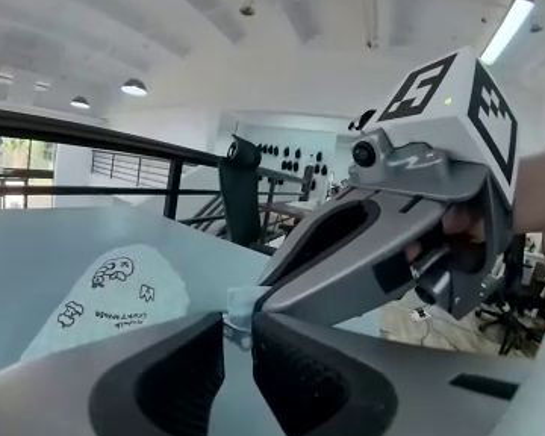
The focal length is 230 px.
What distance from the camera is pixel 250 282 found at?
1.343ft

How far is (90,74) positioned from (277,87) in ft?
16.60

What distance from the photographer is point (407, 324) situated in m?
1.85

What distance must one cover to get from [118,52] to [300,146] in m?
5.20

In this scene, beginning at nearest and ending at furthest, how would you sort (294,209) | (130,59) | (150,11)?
(294,209), (150,11), (130,59)

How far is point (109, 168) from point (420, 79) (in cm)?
714.3

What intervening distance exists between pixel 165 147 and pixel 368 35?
4058 mm

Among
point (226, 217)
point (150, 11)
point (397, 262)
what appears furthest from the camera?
point (150, 11)

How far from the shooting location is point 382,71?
12.211 ft

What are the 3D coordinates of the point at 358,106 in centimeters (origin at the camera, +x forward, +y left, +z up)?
(405.6, -168.7, 210.2)

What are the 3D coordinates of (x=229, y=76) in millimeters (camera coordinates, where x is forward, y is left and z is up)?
(4493, 892, 3160)

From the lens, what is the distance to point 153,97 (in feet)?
16.41

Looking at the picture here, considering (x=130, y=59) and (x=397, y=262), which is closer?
(x=397, y=262)

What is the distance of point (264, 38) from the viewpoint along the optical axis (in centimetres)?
405.9

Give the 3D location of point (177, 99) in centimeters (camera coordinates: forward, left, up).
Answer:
(490.5, 228.3, 295.4)

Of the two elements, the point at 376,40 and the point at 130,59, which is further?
the point at 130,59

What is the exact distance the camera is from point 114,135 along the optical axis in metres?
0.69

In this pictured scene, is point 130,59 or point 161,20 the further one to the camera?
point 130,59

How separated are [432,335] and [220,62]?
19.206 feet

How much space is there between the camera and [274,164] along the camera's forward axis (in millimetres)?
6324

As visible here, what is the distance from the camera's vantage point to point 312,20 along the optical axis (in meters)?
3.26

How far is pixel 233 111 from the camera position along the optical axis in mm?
4827

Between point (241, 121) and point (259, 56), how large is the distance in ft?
6.11
